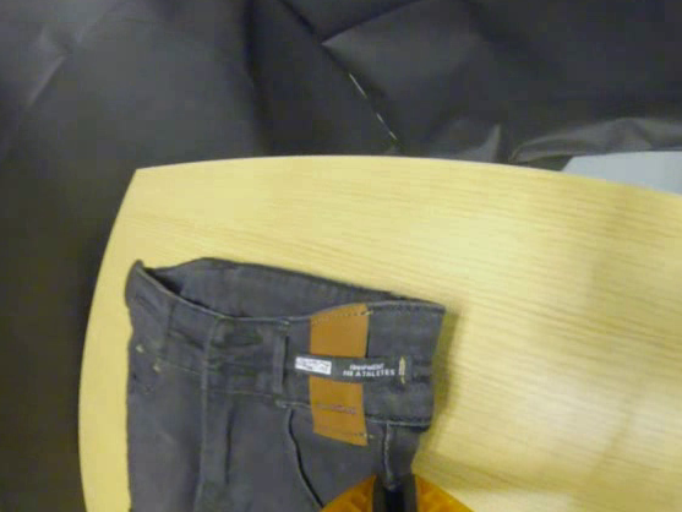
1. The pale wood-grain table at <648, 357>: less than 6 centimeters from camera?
no
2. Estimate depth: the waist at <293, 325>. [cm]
roughly 20.9 centimeters
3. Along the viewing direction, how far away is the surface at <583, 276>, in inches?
roughly 5.6 inches
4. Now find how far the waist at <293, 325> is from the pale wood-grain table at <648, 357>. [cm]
roughly 17.5 centimeters
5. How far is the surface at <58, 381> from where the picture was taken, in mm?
roughly 452 millimeters
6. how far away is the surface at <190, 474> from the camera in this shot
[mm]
roughly 223 millimeters
